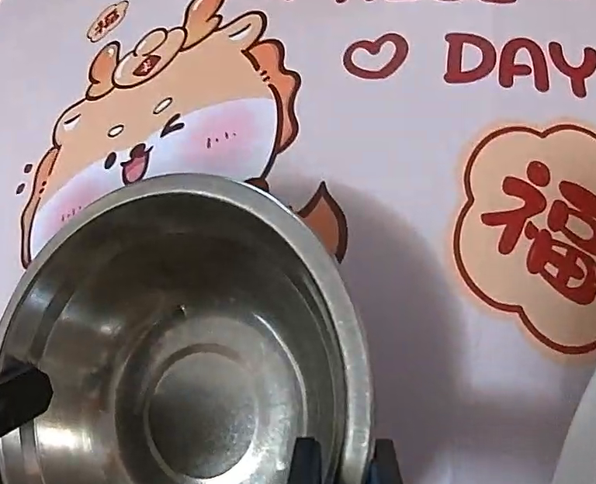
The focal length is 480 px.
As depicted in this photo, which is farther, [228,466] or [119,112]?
[119,112]

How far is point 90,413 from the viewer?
0.563 ft

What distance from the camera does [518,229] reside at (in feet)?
0.529

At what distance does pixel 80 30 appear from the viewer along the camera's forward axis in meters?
0.319

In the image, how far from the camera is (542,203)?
0.530 ft

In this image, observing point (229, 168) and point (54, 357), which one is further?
point (229, 168)

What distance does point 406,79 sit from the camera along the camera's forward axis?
200 millimetres

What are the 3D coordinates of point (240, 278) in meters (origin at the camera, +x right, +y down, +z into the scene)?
(-0.020, 0.012, 0.166)

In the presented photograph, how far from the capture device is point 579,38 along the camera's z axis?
0.180 metres

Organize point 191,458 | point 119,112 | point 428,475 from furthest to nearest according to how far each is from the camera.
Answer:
point 119,112 > point 191,458 > point 428,475

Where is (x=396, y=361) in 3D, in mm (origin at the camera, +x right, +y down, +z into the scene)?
(35, 42, 161)

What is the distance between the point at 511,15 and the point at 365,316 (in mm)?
161

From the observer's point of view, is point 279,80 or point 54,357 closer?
point 54,357

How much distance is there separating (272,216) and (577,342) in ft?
0.364

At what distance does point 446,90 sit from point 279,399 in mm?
144

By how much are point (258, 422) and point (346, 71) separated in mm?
157

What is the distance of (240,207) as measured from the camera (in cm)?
14.1

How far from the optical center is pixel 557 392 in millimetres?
138

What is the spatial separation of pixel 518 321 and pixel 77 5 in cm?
40.3

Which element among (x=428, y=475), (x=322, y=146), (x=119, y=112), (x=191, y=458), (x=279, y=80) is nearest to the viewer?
(x=428, y=475)

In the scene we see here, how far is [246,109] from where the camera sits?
223mm

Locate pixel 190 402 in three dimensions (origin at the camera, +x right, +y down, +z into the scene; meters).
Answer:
(-0.042, 0.060, 0.171)

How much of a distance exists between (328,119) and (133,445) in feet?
0.524
